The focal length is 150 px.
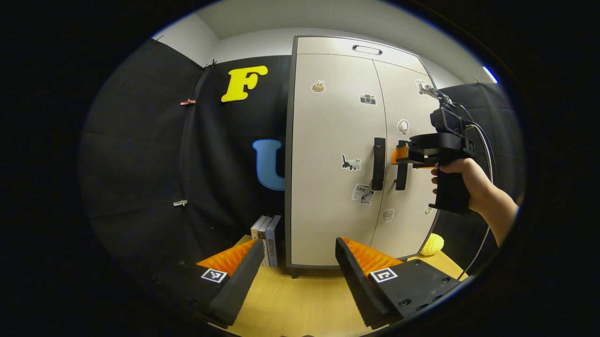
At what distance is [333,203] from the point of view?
387 mm

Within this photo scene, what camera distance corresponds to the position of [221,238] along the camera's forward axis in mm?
864

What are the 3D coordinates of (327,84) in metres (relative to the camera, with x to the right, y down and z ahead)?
(0.082, -0.278, 0.352)

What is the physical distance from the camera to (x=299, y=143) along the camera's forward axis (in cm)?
37.6

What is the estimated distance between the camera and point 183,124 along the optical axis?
680mm

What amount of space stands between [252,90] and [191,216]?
39.30 inches

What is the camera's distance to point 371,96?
1.121ft

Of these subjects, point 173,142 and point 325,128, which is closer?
point 325,128

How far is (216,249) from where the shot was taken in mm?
868

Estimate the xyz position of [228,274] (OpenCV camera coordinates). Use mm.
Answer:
(-49, 84, 73)

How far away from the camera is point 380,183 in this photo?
0.332m

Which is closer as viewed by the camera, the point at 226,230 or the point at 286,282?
the point at 286,282

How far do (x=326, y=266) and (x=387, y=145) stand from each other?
0.491 meters

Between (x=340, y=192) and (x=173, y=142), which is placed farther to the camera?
(x=173, y=142)

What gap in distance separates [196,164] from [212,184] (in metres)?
0.181

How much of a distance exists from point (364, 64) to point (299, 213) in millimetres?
571

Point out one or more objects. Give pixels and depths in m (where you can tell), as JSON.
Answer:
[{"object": "table", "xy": [300, 300]}, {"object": "cabinet", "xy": [337, 154], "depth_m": 0.369}]

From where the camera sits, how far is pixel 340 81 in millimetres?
347
